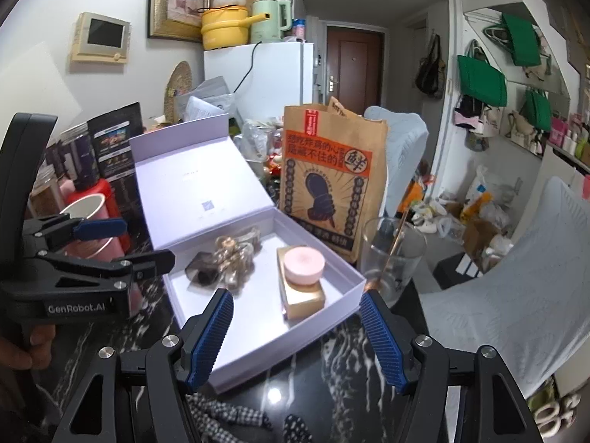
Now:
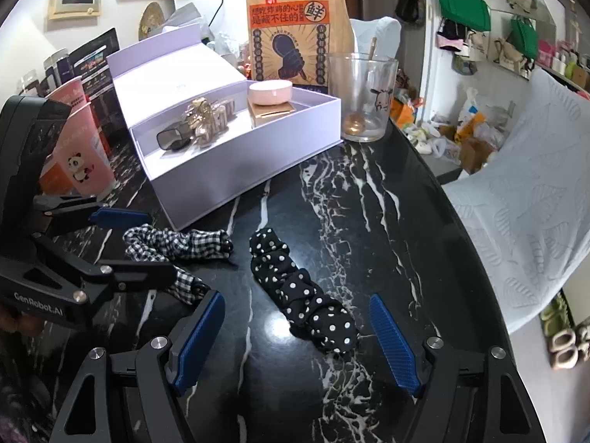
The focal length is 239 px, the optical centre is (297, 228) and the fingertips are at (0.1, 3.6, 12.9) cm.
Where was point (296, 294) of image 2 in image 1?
out of view
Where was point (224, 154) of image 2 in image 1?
[262, 352]
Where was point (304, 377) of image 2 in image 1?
out of view
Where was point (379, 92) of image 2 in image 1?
[402, 279]
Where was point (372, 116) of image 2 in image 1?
[390, 281]
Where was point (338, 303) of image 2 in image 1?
out of view
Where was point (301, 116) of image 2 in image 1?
[330, 308]
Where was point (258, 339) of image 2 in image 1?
out of view
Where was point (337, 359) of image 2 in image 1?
out of view
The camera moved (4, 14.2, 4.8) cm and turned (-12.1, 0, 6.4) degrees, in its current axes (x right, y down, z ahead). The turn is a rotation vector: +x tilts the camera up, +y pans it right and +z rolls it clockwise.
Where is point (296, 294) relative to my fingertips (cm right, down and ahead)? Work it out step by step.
Match in image 1: out of view, so can't triangulate
Estimated depth ≈ 12.8 cm
Right of the camera = (x − centre x) × depth ÷ focal length = (296 − 297) × 12.8 ÷ 239 = -0.1 cm
Down from the camera = (y − centre y) × depth ÷ focal length = (294 − 228) × 12.8 ÷ 239 = 3.5 cm
From the fingertips = (right, down, depth) − fingertips = (-0.1, 3.5, 12.8) − (0.1, 3.6, 12.9) = (-0.2, -0.1, -0.1) cm
Between the fingers? yes
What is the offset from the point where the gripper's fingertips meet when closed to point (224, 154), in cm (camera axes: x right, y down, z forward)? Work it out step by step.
Match in image 1: (262, 352)
Lens distortion: too large to triangulate
Estimated depth ≈ 19.2 cm
Right of the camera ≈ -6.3 cm
Down from the camera ≈ -6.3 cm
From the fingertips = (right, down, depth) − fingertips = (-6.3, -6.3, 19.2) − (0.1, 3.6, 12.9) = (-6.4, -9.9, 6.3) cm
Between the fingers? no
